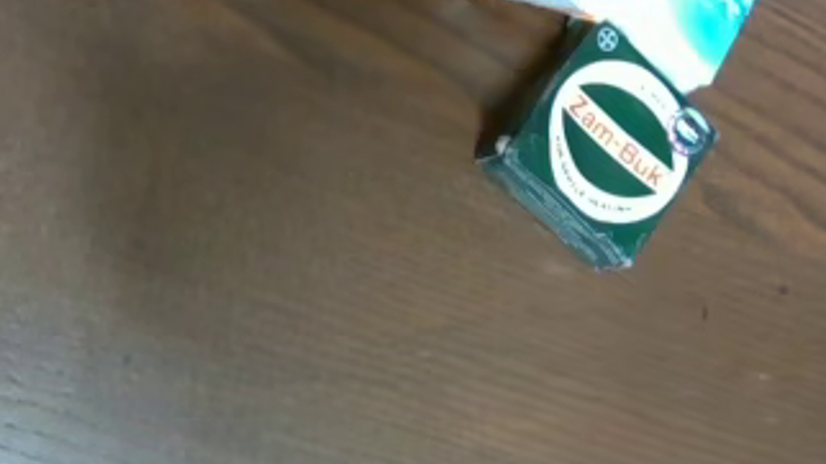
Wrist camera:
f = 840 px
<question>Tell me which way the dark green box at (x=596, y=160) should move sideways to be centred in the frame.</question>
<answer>left</answer>
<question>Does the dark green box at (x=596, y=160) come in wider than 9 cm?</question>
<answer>no</answer>
